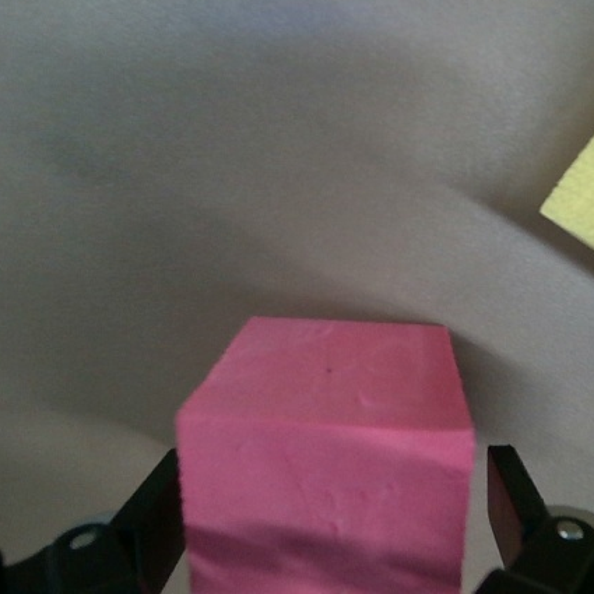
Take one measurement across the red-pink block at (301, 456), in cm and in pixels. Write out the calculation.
Physical size ~ 5.9 cm
Edges: (179, 456), (473, 456)
Size in the image = 473 - 179 = 294 px
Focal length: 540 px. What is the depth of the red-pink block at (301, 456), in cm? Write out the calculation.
Depth = focal length * physical size / size in the image = 540 * 5.9 / 294 = 10.8 cm
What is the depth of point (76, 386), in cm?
17.1
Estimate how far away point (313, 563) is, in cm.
11.3
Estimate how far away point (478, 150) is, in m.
0.150
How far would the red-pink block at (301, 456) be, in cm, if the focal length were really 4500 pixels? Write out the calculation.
Depth = focal length * physical size / size in the image = 4500 * 5.9 / 294 = 90.3 cm
